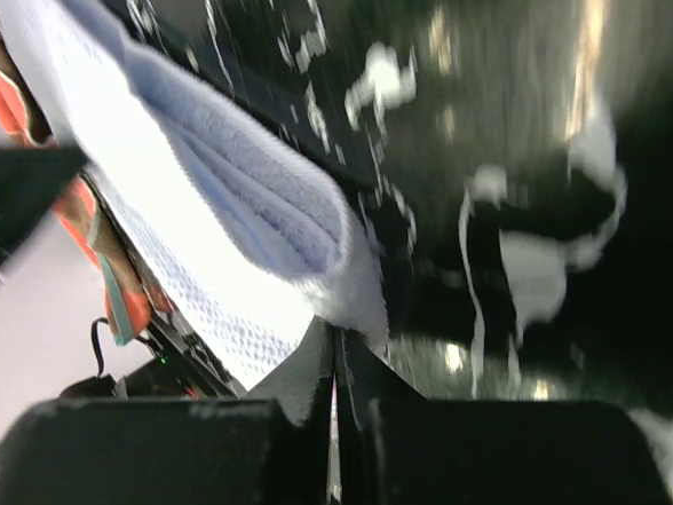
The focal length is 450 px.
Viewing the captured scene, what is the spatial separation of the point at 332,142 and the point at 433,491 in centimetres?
9.3

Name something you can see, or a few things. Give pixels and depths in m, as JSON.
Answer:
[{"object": "folded cloth", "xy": [220, 199], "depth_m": 0.156}]

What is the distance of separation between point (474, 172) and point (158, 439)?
7.1 cm

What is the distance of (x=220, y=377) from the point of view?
0.415 meters

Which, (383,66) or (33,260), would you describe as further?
(33,260)

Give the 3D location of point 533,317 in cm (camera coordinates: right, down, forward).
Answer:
(4.0, 1.3, 9.1)

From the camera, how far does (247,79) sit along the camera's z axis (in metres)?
0.126

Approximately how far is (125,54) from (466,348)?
0.165 meters

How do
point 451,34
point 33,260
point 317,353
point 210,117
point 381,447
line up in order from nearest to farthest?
point 381,447 → point 451,34 → point 317,353 → point 210,117 → point 33,260

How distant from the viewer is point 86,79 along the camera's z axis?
8.06 inches

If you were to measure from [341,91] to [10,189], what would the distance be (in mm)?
231

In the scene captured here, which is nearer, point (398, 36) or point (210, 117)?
point (398, 36)

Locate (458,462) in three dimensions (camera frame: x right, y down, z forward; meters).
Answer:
(0.009, 0.015, 0.031)

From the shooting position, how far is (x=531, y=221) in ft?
0.262

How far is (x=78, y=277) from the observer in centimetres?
74.7

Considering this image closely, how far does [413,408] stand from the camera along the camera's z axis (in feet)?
0.110

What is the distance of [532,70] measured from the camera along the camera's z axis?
6.7cm

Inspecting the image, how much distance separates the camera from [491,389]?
11.4cm
